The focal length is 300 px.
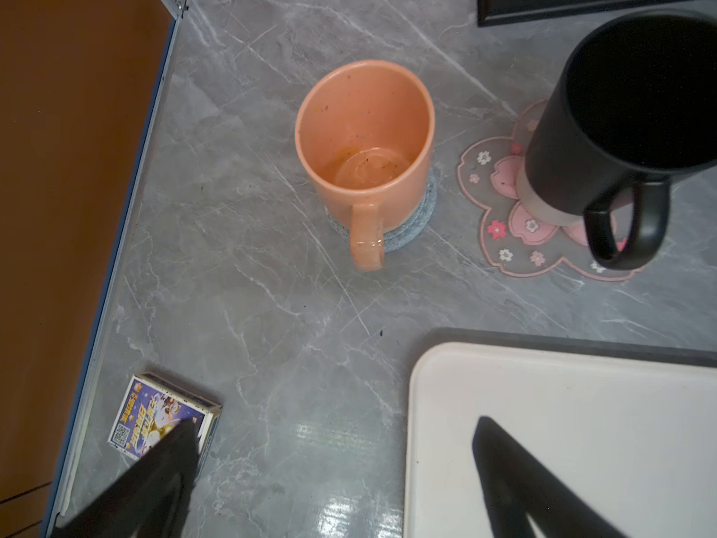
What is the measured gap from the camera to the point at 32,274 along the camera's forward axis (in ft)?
0.95

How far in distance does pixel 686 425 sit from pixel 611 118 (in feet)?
0.65

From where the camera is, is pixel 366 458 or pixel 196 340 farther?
pixel 196 340

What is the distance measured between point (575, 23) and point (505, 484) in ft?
1.24

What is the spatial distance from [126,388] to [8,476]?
0.15m

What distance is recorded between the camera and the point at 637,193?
168 millimetres

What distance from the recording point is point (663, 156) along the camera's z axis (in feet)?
0.67

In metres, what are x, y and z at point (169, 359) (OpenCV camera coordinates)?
(-0.186, 0.083, 0.283)

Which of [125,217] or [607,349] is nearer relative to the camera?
[607,349]

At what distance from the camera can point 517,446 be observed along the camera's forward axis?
0.08 metres

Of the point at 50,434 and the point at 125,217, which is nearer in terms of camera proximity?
the point at 50,434

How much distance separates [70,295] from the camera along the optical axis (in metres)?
0.32

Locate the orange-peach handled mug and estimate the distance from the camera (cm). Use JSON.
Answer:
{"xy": [364, 153], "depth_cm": 27.8}

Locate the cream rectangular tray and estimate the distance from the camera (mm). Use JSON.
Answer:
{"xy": [615, 396], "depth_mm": 227}

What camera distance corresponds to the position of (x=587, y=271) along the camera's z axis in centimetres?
24.8

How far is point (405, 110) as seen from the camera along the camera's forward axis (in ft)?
0.72

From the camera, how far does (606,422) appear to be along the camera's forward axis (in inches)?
8.84

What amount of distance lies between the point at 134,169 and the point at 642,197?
514 mm

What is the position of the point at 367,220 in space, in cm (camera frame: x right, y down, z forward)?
(0.5, -2.9, 18.9)
